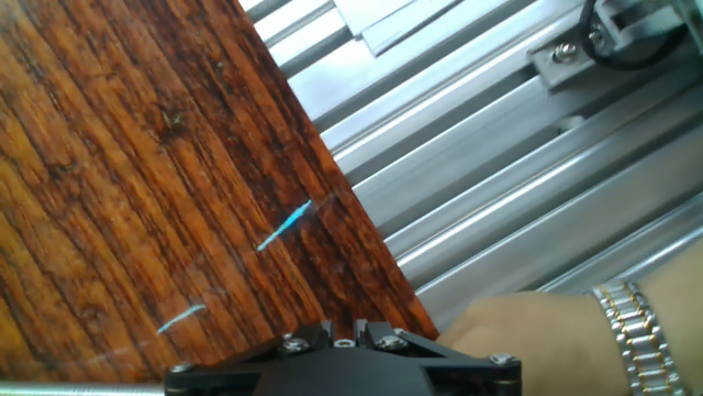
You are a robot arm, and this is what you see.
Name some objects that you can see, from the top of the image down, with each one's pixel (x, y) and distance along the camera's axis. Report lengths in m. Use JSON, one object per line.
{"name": "metal bracket", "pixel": [558, 58], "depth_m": 0.304}
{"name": "silver gold wristwatch", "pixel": [648, 363], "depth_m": 0.219}

